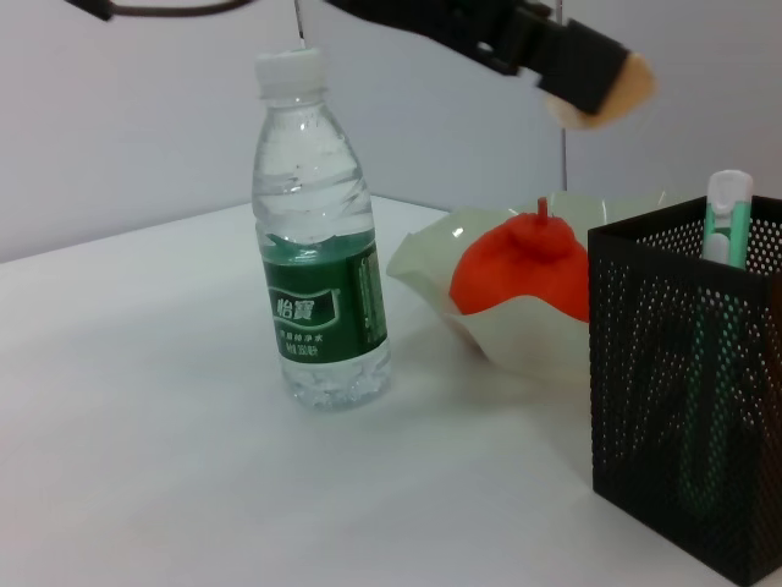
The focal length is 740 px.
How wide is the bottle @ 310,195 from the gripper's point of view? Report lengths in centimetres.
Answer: Probably around 5.8 cm.
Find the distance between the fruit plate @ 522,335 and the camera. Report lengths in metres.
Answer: It's about 0.363 m away.
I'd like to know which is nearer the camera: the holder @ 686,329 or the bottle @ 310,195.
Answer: The holder is in front.
